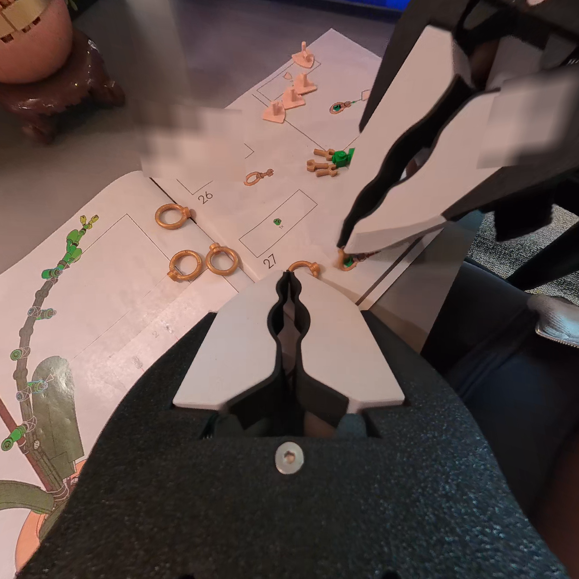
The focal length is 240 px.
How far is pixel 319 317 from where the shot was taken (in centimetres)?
9.3

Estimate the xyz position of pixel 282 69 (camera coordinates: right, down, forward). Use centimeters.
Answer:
(-0.6, -17.3, 19.1)

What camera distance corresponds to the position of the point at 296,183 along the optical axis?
0.16 meters

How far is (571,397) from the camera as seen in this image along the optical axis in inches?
6.58

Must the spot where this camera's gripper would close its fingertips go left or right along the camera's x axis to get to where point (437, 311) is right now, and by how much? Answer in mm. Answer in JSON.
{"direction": "right", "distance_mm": 84}

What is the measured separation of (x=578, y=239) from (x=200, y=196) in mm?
407

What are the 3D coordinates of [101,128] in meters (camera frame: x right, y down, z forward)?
(-0.140, -0.120, 0.181)

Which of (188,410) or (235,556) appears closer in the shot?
(235,556)

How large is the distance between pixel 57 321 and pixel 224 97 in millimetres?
192

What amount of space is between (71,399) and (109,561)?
0.13 meters

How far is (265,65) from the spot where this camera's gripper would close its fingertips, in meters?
0.18

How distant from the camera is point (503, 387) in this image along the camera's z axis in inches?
7.76

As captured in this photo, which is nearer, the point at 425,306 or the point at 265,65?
the point at 425,306

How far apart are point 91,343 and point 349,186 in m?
0.17

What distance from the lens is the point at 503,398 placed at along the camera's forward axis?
192mm

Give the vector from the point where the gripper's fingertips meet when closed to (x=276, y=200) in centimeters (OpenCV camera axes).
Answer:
(-0.9, -5.0, 1.6)

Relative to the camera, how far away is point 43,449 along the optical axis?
0.410 feet

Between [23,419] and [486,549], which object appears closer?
[486,549]

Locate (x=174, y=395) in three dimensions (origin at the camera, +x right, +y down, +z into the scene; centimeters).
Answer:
(-3.1, 2.9, 6.6)

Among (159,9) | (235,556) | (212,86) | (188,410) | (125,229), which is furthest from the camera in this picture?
(159,9)

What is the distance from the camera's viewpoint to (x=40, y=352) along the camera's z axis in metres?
0.14

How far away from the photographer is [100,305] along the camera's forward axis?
0.14m

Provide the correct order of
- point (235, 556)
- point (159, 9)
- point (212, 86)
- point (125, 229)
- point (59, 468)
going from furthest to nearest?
point (159, 9) → point (212, 86) → point (125, 229) → point (59, 468) → point (235, 556)

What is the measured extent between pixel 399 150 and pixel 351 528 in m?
0.13

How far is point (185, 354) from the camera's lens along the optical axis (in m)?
0.08

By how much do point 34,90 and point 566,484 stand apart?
0.40 meters

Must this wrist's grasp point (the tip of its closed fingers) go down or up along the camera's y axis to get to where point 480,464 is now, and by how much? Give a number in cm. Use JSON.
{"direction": "down", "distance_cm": 4.6}
